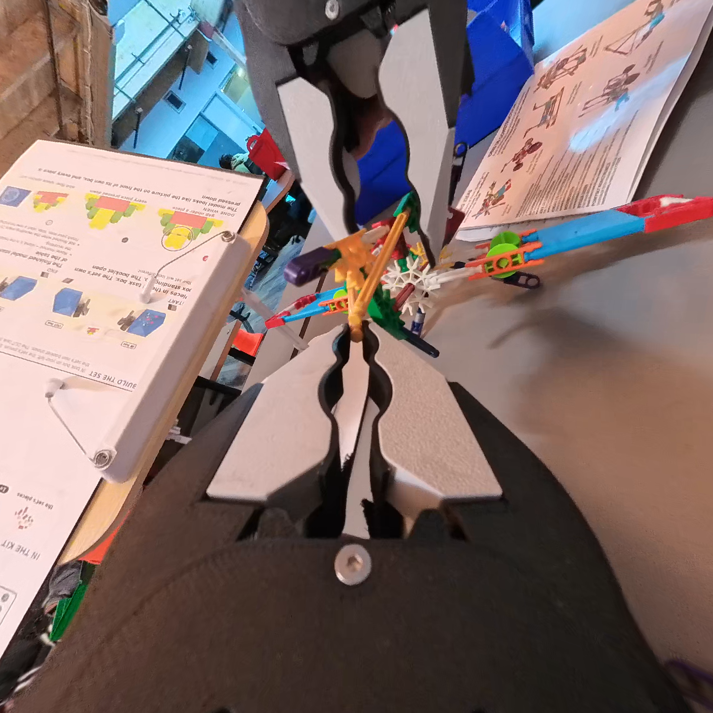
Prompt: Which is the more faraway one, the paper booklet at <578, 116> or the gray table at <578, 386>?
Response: the paper booklet

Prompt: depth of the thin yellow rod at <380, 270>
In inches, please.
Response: 5.5 in

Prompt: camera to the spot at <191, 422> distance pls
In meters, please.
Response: 1.307 m

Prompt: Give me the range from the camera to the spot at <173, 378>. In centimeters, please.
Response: 22.6 cm

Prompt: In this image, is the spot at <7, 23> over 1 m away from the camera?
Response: yes

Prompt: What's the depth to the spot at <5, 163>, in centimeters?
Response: 404.5 cm

